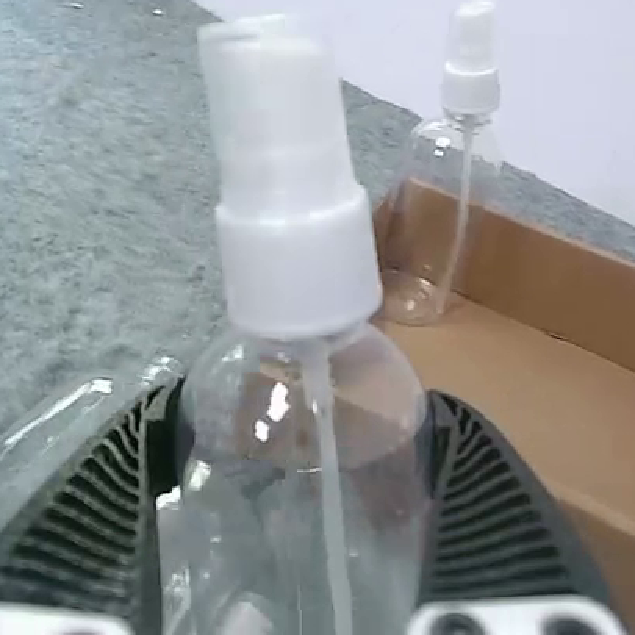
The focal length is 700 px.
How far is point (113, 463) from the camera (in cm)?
10.5
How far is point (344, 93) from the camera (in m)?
0.562
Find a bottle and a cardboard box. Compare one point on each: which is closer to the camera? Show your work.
Bottle: at (454, 157), depth: about 30.9 cm
Cardboard box: at (596, 360), depth: about 34.7 cm
Comparison: 30.9 < 34.7
Closer to the camera: bottle
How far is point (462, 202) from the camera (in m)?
0.324
